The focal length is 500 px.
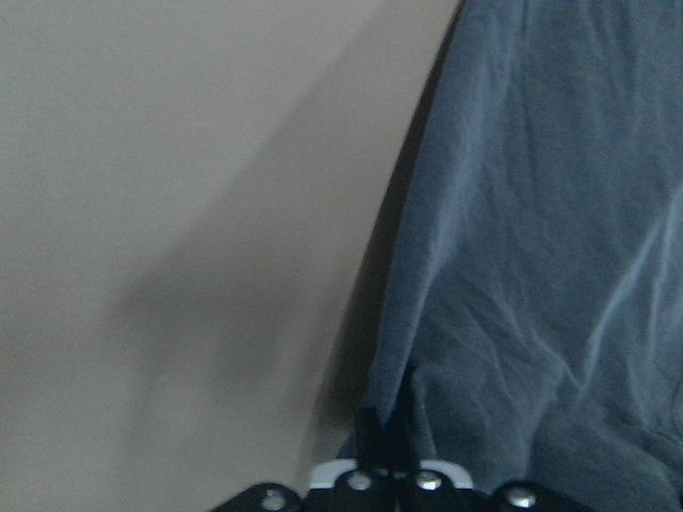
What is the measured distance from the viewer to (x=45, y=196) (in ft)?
0.47

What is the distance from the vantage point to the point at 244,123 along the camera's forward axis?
0.548 ft

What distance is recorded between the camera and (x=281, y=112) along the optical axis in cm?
17.2

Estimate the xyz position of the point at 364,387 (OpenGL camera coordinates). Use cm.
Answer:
(0.9, -5.2, -19.9)

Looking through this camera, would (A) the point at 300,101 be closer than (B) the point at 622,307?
Yes

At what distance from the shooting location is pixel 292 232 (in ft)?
0.59

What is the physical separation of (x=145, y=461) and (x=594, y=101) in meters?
0.23

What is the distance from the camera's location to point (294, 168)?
0.18m

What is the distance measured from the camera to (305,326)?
0.608 ft

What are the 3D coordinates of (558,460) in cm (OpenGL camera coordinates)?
(9.8, -9.1, -22.4)

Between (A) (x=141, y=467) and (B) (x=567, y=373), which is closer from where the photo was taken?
(A) (x=141, y=467)

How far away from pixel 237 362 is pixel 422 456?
0.07m

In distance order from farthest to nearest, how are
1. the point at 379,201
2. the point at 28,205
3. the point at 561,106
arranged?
the point at 561,106, the point at 379,201, the point at 28,205

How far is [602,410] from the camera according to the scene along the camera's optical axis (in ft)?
0.78

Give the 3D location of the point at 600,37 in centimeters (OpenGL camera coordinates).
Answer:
(11.4, 9.8, -21.9)

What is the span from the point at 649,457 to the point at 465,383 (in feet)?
0.42

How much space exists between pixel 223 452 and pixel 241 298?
5.6 centimetres

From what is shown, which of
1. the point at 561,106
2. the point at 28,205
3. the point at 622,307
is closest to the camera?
the point at 28,205

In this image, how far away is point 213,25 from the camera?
159mm

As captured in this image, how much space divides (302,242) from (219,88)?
5.9 cm

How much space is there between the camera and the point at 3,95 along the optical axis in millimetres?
137

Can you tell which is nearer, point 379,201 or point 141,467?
point 141,467

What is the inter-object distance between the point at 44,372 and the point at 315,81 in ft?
0.42
